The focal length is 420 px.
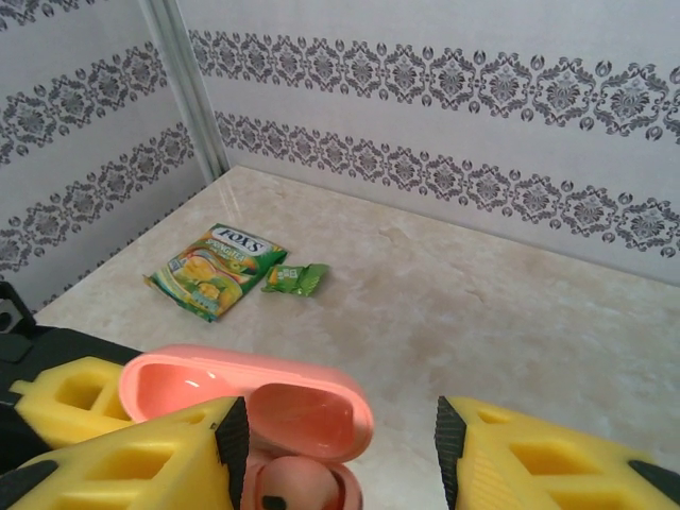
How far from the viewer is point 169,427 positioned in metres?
0.07

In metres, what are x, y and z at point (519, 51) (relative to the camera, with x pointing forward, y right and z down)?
(0.424, 0.183, -0.213)

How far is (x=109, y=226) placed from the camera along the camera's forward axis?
681 millimetres

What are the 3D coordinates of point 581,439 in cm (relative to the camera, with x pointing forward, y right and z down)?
(6.9, 4.0, 3.0)

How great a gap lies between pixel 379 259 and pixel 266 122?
31.2 cm

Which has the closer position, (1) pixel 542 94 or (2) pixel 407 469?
(2) pixel 407 469

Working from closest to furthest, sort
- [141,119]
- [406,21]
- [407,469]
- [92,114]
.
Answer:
1. [407,469]
2. [406,21]
3. [92,114]
4. [141,119]

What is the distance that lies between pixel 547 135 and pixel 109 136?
2.011ft

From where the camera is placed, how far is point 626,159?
1.418 feet

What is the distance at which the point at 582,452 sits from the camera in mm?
66

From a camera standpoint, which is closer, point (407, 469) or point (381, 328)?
point (407, 469)

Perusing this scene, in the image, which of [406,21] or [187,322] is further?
[187,322]

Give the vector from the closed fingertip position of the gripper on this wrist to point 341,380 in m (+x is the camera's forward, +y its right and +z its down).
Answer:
(0.001, 0.000, -0.008)

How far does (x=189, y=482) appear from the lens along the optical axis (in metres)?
0.06

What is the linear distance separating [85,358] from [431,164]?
1.693ft

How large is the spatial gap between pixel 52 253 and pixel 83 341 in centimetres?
61.3

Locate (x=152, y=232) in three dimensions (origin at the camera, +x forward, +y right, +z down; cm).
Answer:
(67.5, -30.5, -4.4)

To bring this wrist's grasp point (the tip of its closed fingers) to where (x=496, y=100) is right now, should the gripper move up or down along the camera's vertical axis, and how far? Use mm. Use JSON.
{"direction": "up", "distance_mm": 214}

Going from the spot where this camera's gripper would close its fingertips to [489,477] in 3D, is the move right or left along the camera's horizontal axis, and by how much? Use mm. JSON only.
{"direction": "right", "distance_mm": 22}

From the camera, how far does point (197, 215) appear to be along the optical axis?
2.285 ft

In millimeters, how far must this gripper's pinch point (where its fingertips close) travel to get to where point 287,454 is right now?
18

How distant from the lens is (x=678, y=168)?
0.41 m

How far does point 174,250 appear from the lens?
2.081ft

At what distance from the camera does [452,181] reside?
56.6 centimetres

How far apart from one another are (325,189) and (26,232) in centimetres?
44.2

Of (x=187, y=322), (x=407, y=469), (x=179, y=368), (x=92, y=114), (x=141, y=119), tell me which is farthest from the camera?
(x=141, y=119)

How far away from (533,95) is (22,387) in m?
0.49
